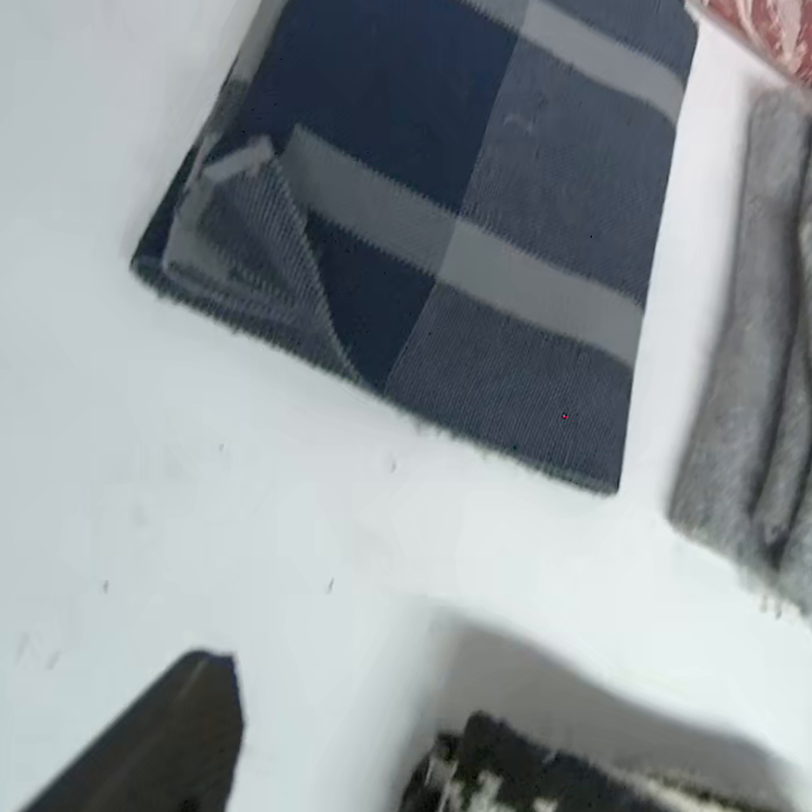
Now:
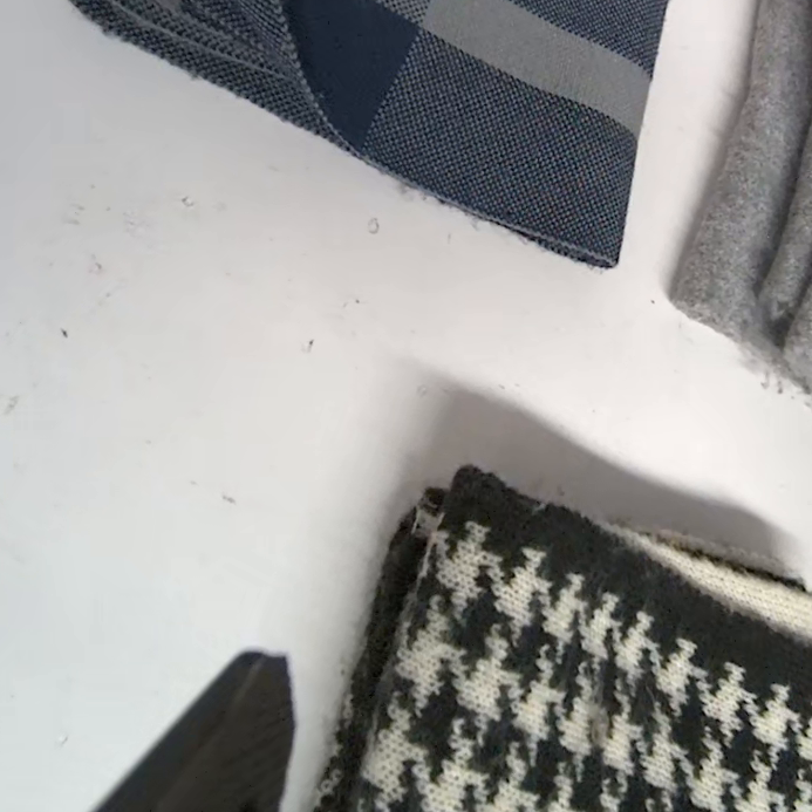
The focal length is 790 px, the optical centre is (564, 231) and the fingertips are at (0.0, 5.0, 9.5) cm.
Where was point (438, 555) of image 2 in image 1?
[452, 810]
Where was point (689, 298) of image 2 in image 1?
[687, 521]
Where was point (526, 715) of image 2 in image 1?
out of view
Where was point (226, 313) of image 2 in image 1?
[255, 558]
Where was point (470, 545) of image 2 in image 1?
[484, 799]
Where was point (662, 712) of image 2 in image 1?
out of view
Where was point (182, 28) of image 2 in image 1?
[228, 293]
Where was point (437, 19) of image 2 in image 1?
[452, 270]
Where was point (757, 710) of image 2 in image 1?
out of view
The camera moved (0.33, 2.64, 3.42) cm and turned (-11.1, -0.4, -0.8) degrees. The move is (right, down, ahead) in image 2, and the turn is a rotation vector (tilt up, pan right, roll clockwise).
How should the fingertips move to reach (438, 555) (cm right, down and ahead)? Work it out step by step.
Same point in image 1: (452, 810)
Lens distortion: small, but non-square pixels can throw off triangulation
Depth ~ 24.0 cm
Right of the camera ~ -3.8 cm
Down from the camera ~ 9.2 cm
From the fingertips = (right, down, depth) - fingertips = (-3.8, 9.2, 24.0) - (0.0, 5.0, 9.5) = (-3.8, 4.2, 14.5) cm
Between the fingers? no
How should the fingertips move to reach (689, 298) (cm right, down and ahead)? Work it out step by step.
Same point in image 1: (687, 521)
Lens distortion: small, but non-square pixels can throw off triangulation
Depth ~ 33.9 cm
Right of the camera ~ 5.3 cm
Down from the camera ~ 2.7 cm
From the fingertips = (right, down, depth) - fingertips = (5.3, 2.7, 33.9) - (0.0, 5.0, 9.5) = (5.3, -2.3, 24.4) cm
Between the fingers? no
